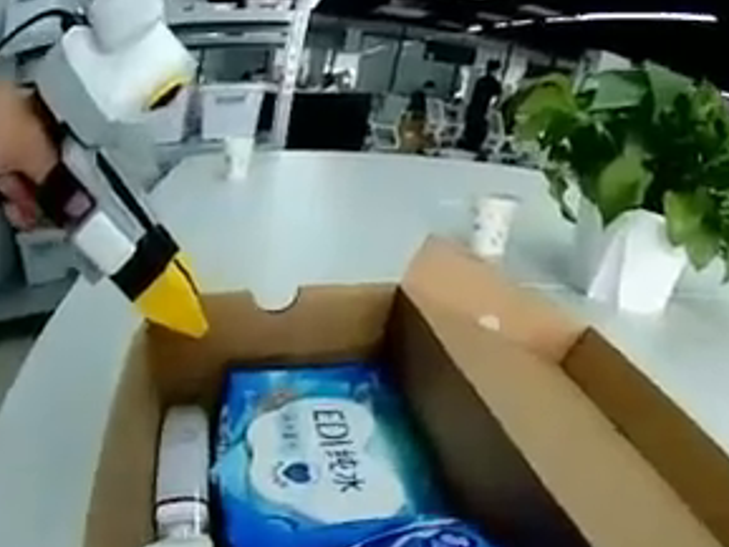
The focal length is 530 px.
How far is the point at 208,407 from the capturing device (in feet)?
1.009

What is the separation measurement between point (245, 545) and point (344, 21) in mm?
6669

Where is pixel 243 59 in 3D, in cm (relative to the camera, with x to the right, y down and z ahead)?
(-127.8, -204.9, 472.7)

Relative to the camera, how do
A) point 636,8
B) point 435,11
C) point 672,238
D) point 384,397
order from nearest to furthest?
point 384,397 < point 672,238 < point 636,8 < point 435,11

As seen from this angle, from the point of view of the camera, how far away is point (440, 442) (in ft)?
0.811

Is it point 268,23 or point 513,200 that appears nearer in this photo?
point 513,200

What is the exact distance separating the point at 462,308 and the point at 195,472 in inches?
7.75

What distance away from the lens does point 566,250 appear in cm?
80.9

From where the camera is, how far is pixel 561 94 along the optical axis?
1.927 ft

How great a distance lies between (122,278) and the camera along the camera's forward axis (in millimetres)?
260

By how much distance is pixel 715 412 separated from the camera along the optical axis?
379mm

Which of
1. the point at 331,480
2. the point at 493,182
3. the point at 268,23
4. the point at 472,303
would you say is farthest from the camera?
the point at 268,23

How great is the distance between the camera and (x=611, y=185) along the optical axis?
18.35 inches

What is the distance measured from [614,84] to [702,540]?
1.459 ft

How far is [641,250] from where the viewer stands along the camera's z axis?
1.821ft

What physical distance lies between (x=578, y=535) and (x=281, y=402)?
19.5 centimetres

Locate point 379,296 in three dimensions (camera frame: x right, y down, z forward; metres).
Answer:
(0.009, 0.014, 0.324)

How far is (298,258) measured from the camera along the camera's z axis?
64.6 centimetres

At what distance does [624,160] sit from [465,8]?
6366 mm

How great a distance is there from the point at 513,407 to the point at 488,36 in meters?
6.749

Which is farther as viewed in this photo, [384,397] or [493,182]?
[493,182]

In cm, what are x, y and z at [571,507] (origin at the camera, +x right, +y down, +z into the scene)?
(6.8, 7.8, 15.6)
